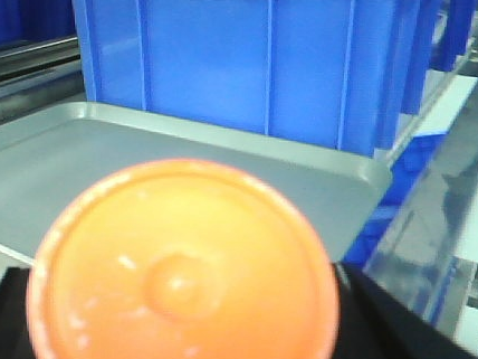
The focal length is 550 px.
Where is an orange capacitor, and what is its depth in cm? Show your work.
Position in the image: (183, 293)
Endpoints: (26, 298), (338, 298)
Size in pixels = 338 - 26 = 312 px
True size ≈ 5.1 cm
Depth = focal length × true size / size in pixels = 550 × 5.1 / 312 = 9.0 cm
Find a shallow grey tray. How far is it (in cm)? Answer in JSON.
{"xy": [17, 182], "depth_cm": 45.9}
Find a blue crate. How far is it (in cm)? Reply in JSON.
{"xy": [261, 37], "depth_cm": 47.0}
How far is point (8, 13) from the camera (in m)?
0.865
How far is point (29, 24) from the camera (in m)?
0.900
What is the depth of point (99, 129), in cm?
56.3
